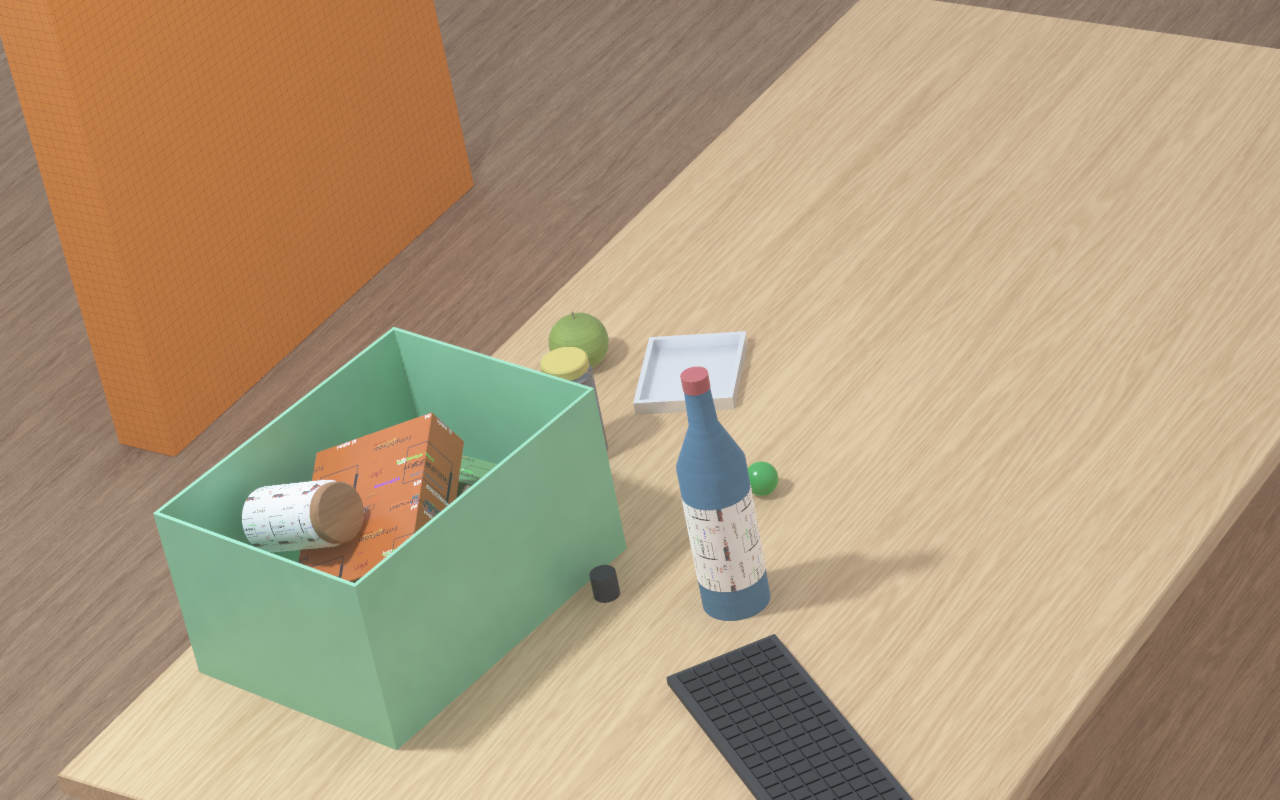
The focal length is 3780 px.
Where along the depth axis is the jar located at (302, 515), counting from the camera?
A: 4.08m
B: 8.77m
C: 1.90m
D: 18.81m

A

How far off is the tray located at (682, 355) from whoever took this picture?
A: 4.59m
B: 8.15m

A

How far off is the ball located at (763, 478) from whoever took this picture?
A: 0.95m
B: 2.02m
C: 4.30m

C

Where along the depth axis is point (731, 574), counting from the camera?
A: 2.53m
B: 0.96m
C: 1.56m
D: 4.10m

D

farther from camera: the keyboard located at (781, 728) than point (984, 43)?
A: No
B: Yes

A

